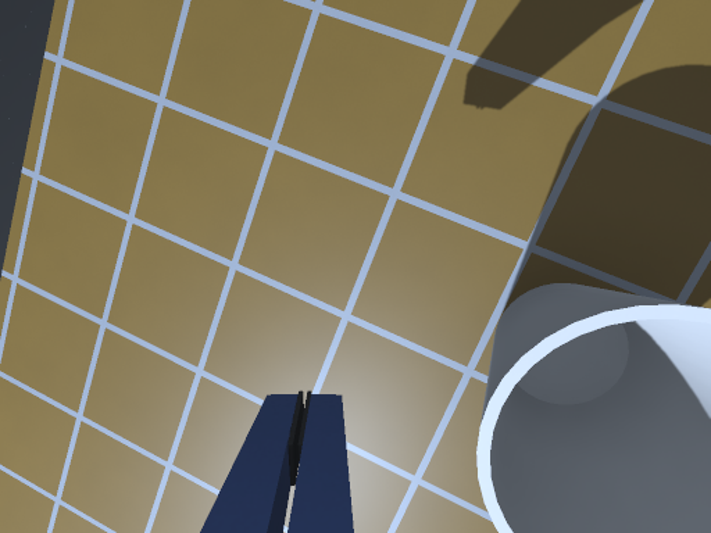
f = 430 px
true distance the point at x=620, y=197 to the cup near x=597, y=415 - 8.2 cm
camera range to the cup near x=597, y=415 - 16.1 cm
lens-to-point at x=645, y=342 distance - 15.1 cm
